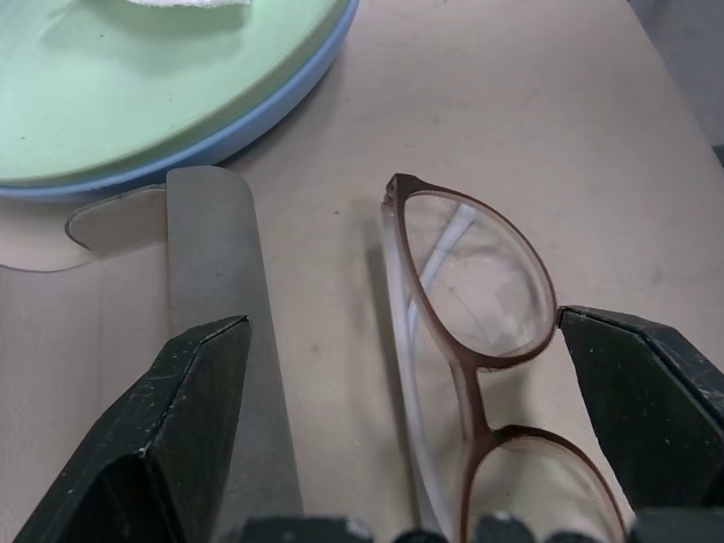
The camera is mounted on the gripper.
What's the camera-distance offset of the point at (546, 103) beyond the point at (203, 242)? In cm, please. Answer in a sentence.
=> The point at (546, 103) is farther by 3.5 cm.
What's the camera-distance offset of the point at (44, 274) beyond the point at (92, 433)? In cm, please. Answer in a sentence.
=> The point at (44, 274) is farther by 8.0 cm.
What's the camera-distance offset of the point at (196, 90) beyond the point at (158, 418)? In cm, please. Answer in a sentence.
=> The point at (196, 90) is farther by 9.1 cm.
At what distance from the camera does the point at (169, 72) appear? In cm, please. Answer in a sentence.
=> I'd estimate 16.2 cm.
